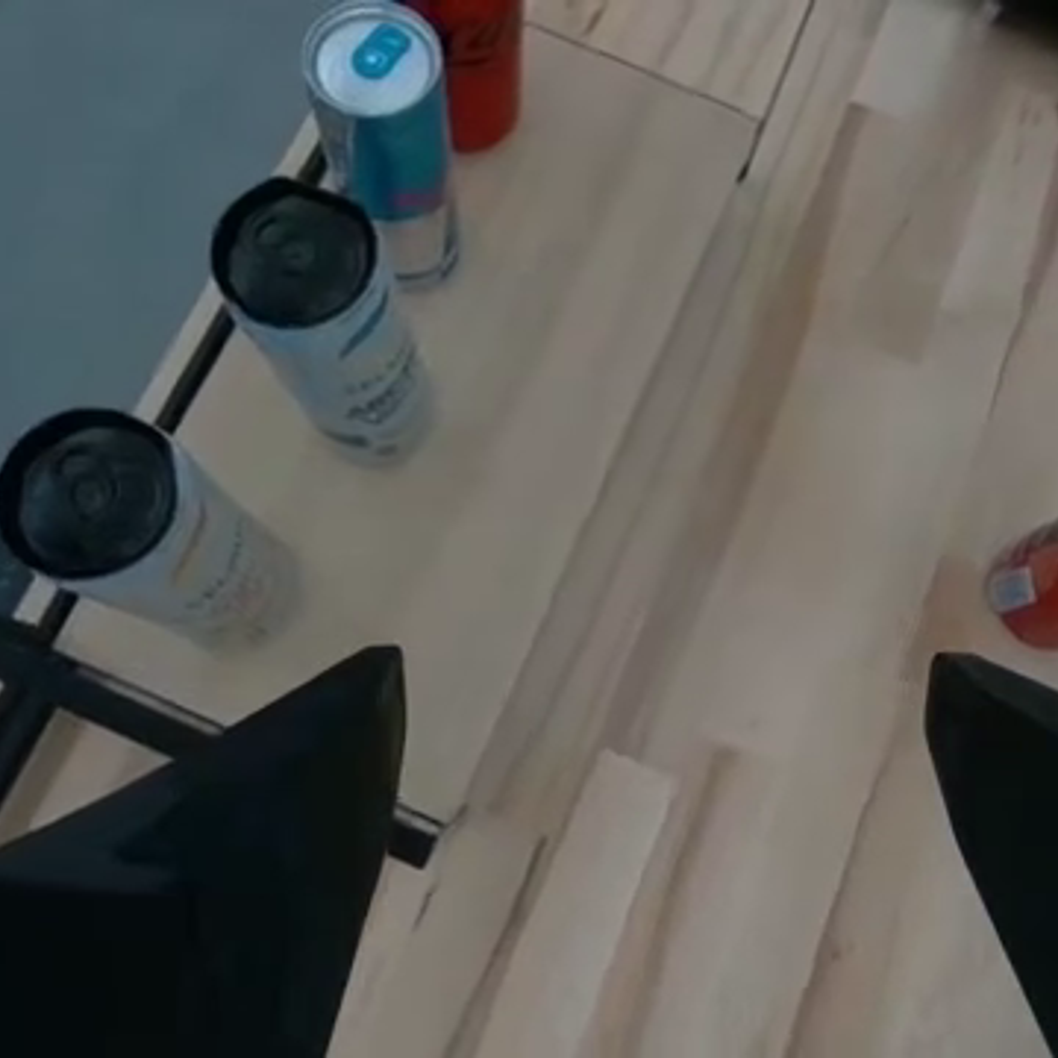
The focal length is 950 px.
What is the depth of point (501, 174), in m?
0.50
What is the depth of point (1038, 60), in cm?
60.9
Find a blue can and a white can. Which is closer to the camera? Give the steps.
Blue can: pixel (374, 48), depth ≈ 35.8 cm
White can: pixel (113, 515), depth ≈ 28.4 cm
Depths: 28.4 < 35.8
Closer to the camera: white can
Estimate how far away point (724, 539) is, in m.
0.51
